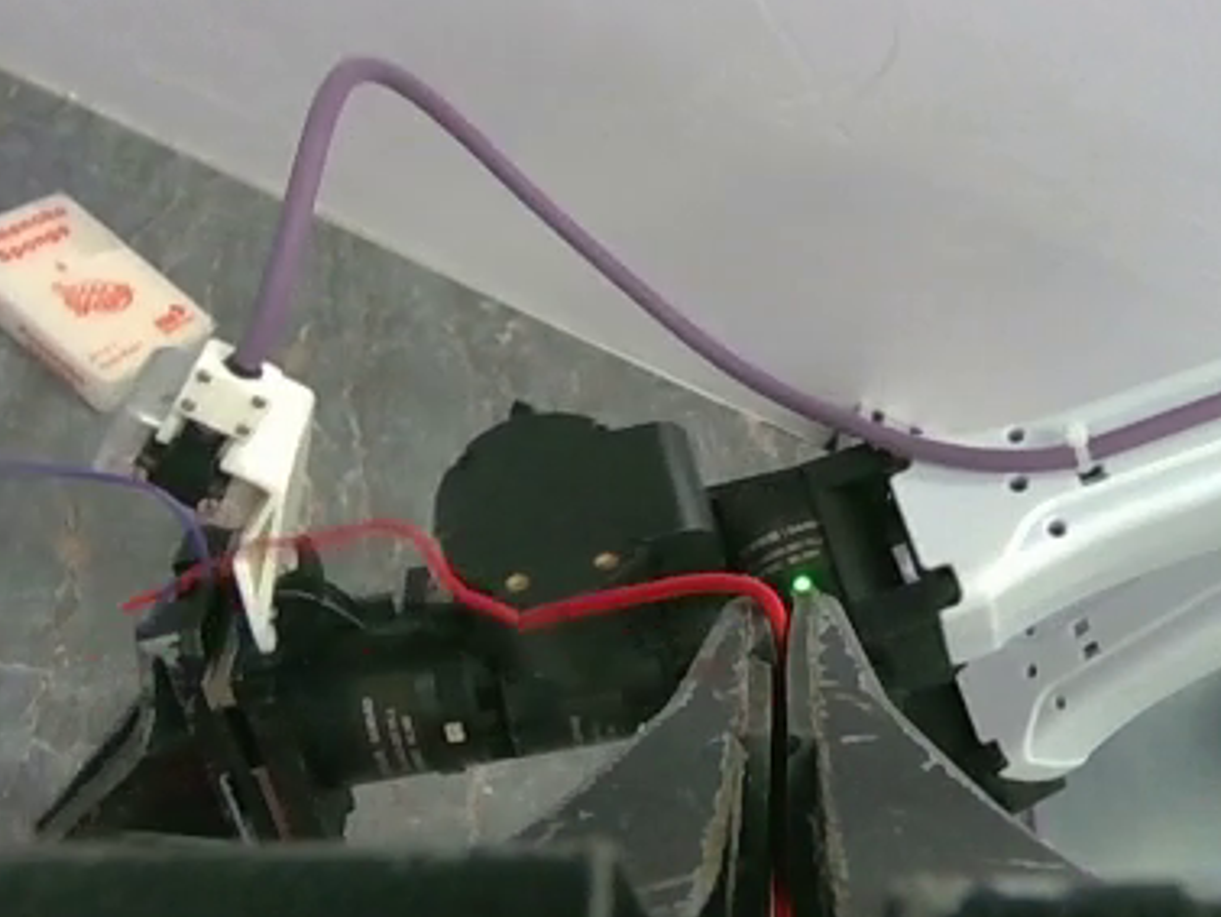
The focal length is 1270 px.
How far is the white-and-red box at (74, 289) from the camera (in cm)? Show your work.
Actual span: about 7.4 cm
Endpoints: (27, 346), (119, 237)
Span in pixels = sqrt((119 - 27)^2 + (346 - 237)^2) = 143 px
Distance = focal length * actual span / span in pixels = 1270 * 7.4 / 143 = 65.7 cm
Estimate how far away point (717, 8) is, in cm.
68.2
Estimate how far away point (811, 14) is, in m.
0.678
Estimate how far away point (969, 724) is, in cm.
55.3
